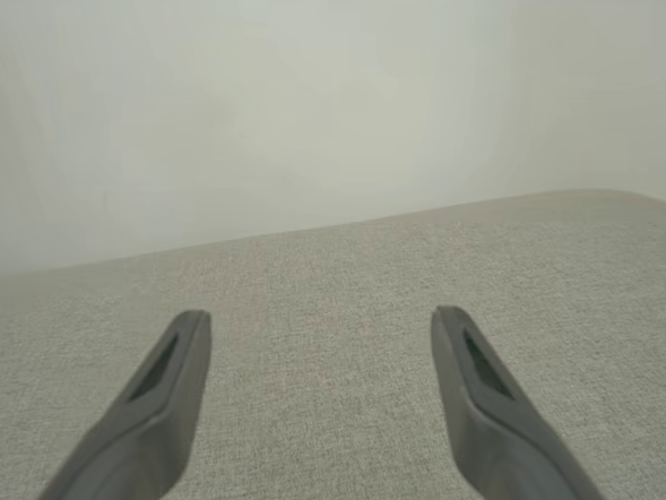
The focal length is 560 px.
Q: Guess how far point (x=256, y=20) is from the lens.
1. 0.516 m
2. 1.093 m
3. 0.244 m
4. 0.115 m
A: 1.
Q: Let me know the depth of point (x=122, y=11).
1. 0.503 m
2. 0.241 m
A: 1.
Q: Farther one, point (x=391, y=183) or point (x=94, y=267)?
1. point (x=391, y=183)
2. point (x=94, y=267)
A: 1.
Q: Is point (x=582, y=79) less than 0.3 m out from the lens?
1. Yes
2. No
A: 2.
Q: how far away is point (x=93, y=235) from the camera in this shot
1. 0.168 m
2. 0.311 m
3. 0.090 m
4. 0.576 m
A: 4.
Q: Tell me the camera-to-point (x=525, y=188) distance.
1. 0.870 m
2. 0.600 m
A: 2.
